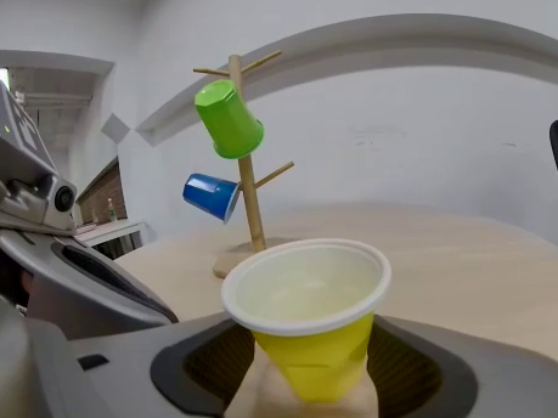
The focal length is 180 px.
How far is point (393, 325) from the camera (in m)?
0.083
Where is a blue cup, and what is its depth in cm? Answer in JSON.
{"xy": [215, 197], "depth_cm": 24.9}
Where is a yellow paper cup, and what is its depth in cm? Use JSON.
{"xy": [308, 298], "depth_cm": 11.1}
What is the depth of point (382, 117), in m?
0.680
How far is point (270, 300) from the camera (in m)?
0.108
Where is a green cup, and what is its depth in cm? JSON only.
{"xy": [237, 134], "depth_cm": 19.4}
